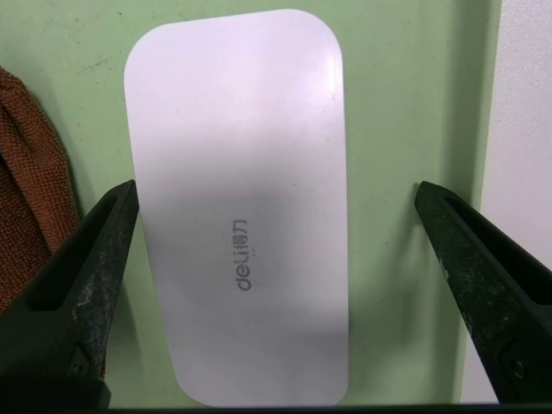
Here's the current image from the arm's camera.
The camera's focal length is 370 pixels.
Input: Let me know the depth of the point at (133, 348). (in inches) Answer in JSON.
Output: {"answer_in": 6.1}
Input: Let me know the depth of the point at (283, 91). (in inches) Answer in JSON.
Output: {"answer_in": 3.7}
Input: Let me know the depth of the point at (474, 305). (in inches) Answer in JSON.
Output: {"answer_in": 3.7}
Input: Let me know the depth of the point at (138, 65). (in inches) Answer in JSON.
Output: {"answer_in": 3.8}
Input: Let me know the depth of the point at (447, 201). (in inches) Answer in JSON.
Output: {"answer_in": 4.3}
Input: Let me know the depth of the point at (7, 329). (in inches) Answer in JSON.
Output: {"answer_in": 2.5}
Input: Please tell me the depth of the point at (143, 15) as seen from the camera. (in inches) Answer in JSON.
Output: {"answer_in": 4.6}
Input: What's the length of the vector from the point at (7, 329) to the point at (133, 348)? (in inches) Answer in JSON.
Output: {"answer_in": 4.0}
